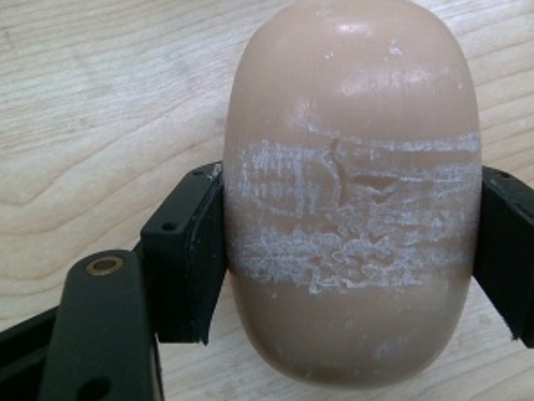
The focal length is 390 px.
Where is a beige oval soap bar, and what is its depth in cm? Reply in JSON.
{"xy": [351, 151], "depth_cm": 6.8}
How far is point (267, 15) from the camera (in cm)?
12.7
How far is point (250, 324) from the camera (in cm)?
8.1
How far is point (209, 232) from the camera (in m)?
0.08
